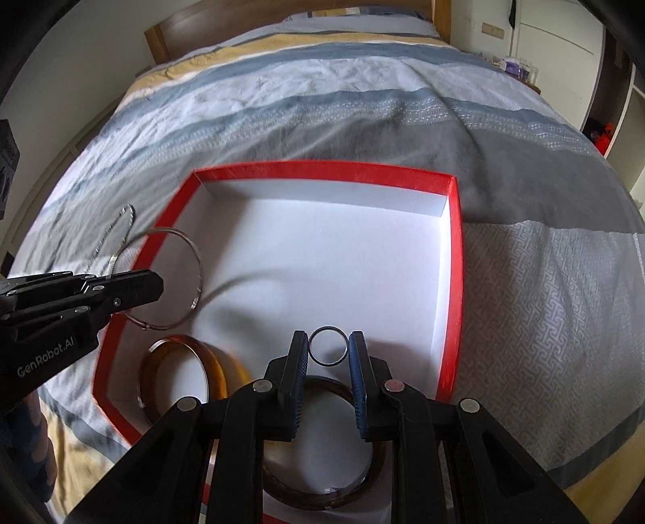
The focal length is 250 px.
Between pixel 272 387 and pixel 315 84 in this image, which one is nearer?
pixel 272 387

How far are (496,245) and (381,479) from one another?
15.9 cm

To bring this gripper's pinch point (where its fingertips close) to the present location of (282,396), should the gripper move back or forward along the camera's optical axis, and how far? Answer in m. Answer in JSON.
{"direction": "back", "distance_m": 0.055}

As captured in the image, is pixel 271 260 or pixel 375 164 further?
pixel 271 260

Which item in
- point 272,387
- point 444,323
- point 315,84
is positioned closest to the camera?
point 272,387

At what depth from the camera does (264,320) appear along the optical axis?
0.14 m

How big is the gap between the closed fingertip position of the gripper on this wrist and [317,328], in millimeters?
13

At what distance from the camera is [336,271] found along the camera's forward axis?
0.15 meters

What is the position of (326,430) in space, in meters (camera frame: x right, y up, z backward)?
(-0.001, -0.080, -0.111)

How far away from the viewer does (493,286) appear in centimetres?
12.9

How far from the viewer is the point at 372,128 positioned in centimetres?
22.3

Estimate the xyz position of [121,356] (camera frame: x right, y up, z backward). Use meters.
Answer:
(-0.152, -0.060, -0.127)

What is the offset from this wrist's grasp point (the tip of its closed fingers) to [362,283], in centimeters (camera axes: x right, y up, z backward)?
(1.9, 3.1, -1.7)

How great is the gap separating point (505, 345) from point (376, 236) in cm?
10.6

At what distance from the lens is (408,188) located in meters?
0.14

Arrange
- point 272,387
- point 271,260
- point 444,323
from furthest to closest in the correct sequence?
point 271,260 > point 444,323 > point 272,387

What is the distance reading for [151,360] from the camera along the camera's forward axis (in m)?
0.14

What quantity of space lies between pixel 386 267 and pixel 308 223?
0.06 metres

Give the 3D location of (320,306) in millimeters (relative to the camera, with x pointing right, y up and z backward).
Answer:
(-5, -18, -144)

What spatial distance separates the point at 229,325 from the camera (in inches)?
5.74

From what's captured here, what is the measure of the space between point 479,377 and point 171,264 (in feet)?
0.74

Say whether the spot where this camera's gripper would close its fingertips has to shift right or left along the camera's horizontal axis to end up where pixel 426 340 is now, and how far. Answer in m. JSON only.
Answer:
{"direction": "right", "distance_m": 0.052}

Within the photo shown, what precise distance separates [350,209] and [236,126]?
0.23 m

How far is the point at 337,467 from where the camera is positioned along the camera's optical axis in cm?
10.0

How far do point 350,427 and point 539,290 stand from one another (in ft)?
0.48

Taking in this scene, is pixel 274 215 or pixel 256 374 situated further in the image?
pixel 274 215

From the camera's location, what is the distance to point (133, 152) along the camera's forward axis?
0.33m
